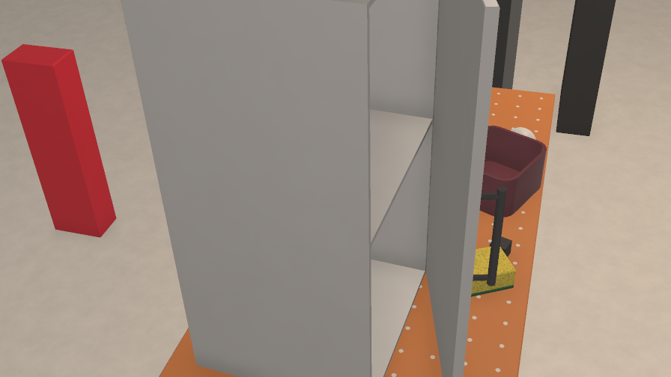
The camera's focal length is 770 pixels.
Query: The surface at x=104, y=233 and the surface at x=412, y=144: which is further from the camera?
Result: The surface at x=104, y=233
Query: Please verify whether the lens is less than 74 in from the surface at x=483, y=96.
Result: Yes
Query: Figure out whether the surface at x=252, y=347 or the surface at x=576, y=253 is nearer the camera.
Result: The surface at x=252, y=347
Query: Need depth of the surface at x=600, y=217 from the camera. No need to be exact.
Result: 103 in
